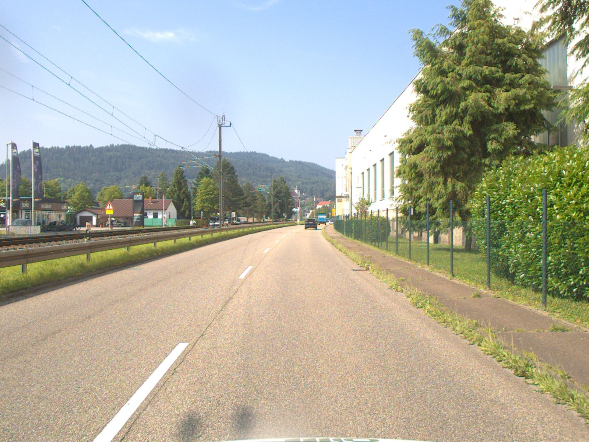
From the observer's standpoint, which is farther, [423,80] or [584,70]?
[423,80]

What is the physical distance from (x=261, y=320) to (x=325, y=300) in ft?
8.65

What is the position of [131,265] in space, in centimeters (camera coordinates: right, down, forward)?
(-505, 132, 1848)

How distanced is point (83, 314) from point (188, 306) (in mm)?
1779

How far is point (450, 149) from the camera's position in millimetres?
17760

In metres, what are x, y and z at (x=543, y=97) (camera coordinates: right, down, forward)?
(7.04, -3.33, 16.74)

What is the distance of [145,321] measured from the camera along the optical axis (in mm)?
8779

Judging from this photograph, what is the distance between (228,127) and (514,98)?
47907 millimetres

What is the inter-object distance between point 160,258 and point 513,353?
678 inches

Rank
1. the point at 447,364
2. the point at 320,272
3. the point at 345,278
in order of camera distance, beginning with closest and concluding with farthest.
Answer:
the point at 447,364
the point at 345,278
the point at 320,272

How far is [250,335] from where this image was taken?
7.91 metres

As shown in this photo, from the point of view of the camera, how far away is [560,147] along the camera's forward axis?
12.0 m

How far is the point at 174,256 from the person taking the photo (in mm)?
23531

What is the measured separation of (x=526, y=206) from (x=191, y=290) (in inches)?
271

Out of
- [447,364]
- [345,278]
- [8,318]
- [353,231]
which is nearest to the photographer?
[447,364]

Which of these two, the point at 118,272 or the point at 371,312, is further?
the point at 118,272

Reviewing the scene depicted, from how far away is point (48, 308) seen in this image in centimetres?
985

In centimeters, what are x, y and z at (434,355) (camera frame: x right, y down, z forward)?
(162, 149, 689)

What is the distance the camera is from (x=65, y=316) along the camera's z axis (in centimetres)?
916

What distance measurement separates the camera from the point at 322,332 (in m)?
8.20

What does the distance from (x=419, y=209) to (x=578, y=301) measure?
14999mm

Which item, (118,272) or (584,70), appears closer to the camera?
(584,70)

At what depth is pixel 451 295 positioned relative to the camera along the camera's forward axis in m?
11.5
